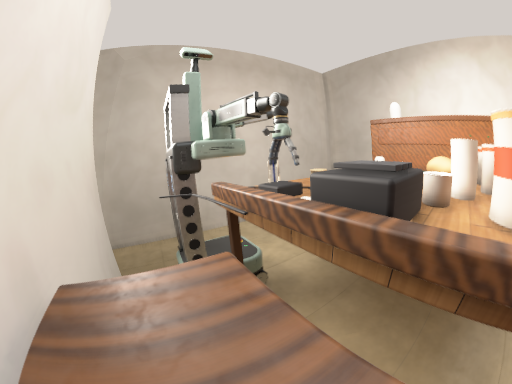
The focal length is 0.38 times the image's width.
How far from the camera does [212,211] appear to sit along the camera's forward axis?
96.83 inches

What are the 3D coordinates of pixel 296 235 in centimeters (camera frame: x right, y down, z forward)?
(9.5, 10.2, 44.2)

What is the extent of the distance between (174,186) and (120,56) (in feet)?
7.051

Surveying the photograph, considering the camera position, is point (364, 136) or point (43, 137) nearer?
point (43, 137)

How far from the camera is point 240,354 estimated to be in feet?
0.421

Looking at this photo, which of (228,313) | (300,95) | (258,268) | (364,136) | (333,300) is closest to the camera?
(228,313)

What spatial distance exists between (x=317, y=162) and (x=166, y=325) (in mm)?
3448

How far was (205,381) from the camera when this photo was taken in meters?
0.098

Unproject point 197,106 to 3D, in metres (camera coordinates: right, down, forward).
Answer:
(-0.360, -0.526, 1.079)

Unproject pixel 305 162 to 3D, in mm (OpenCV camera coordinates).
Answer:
(833, -496, 3173)

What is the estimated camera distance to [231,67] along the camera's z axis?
7.586 feet

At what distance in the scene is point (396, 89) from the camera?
6.783 ft

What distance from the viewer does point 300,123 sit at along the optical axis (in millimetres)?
3028

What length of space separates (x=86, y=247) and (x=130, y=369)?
2.112 feet

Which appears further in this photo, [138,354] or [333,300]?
[333,300]

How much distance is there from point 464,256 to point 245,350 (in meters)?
0.255

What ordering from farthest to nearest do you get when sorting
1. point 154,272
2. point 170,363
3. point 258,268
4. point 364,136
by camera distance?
point 364,136, point 258,268, point 154,272, point 170,363

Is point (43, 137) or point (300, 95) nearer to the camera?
point (43, 137)

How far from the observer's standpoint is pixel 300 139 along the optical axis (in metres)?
3.063

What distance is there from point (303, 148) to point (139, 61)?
277.1 cm

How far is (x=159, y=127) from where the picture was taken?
1.990m

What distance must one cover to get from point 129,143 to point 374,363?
2.712m

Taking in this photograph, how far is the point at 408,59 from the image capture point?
5.638 ft
